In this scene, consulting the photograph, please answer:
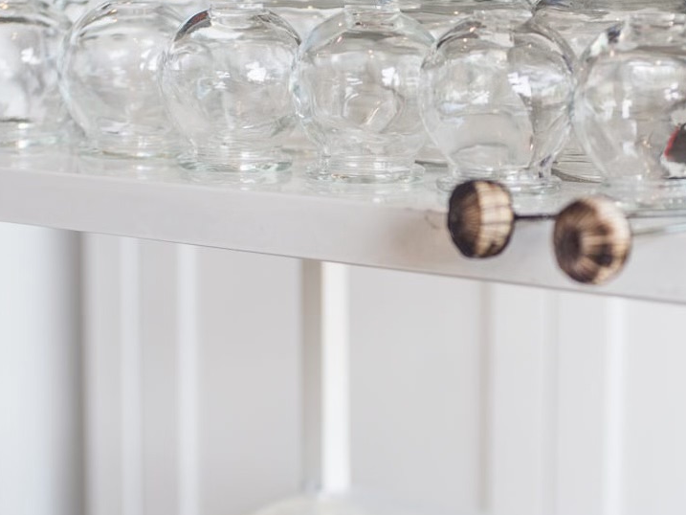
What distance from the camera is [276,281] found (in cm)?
188

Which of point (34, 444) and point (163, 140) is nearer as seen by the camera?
point (163, 140)

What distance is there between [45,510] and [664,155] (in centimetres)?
138

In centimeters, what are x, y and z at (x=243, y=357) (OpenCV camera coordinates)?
(-12, 12, 191)

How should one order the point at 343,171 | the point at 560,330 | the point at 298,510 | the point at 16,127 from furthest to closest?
the point at 560,330 > the point at 298,510 > the point at 16,127 > the point at 343,171

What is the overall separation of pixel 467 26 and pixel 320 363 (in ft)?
2.12

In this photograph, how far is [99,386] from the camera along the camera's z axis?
1949mm

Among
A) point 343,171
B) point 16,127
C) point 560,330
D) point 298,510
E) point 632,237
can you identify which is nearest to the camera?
point 632,237

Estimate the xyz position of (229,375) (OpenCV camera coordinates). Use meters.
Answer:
(-0.13, 0.14, 1.92)

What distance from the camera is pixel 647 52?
70cm

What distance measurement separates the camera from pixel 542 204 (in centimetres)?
74

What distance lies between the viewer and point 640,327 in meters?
1.65

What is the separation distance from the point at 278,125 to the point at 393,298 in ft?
3.11

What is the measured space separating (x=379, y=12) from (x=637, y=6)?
13cm

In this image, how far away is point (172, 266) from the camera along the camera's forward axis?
1.91 meters

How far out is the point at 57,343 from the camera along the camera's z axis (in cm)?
196

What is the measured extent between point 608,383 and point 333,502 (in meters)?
0.45

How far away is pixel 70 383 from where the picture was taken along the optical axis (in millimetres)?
1990

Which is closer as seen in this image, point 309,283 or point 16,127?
point 16,127

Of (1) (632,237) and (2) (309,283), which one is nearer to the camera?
(1) (632,237)

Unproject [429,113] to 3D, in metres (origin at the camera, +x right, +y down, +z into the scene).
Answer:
(0.04, -0.07, 0.78)

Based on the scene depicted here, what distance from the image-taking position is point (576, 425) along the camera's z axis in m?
1.69

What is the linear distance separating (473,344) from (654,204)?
1062mm
